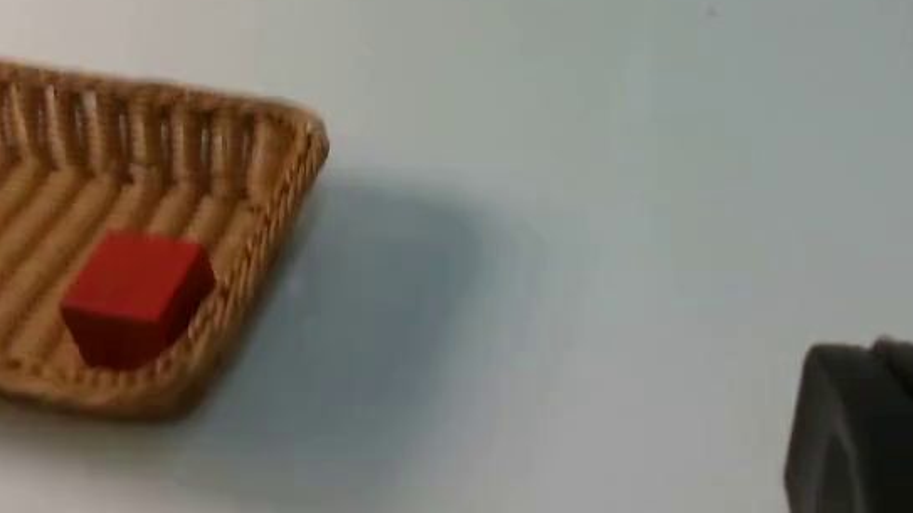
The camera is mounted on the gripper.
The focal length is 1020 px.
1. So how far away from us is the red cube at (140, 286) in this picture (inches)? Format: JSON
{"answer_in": 19.2}
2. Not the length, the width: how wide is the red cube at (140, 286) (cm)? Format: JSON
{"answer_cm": 5.8}
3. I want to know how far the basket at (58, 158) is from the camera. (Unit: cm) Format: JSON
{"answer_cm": 61.6}
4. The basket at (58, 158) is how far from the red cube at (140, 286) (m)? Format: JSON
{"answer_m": 0.168}
